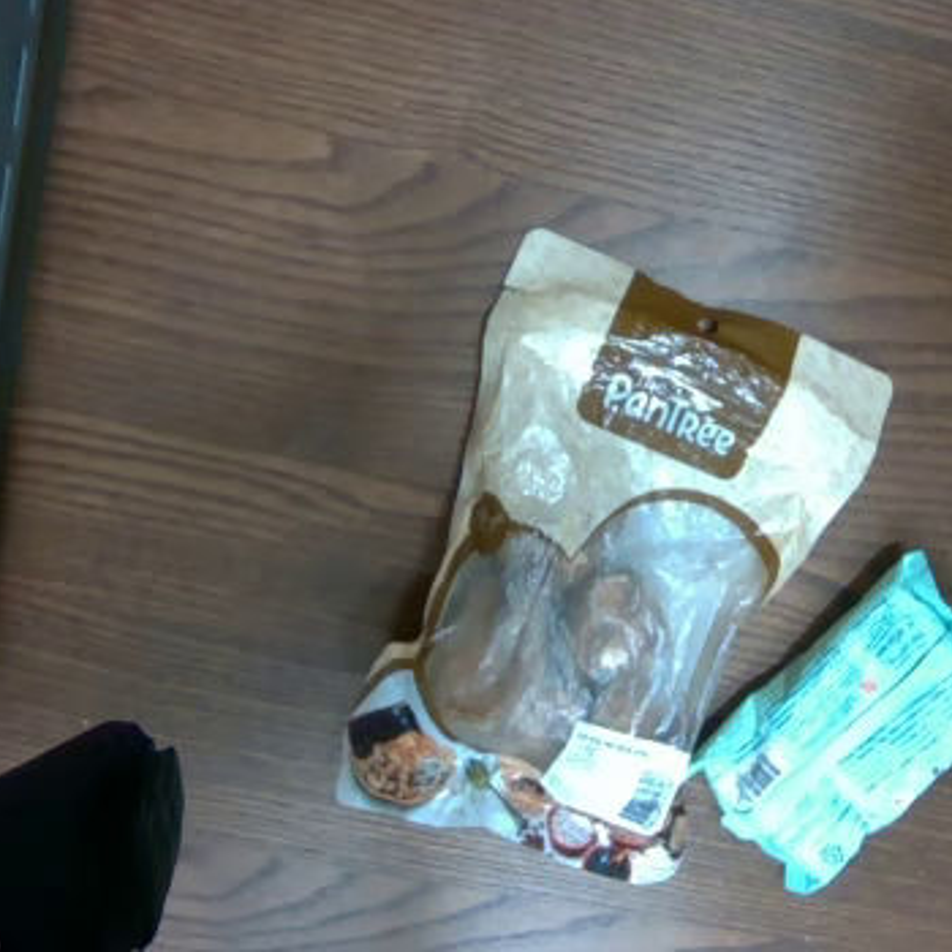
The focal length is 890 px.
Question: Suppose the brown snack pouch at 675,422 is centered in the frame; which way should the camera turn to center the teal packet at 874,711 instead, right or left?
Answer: right

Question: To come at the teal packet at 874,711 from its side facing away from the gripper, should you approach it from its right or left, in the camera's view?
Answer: right

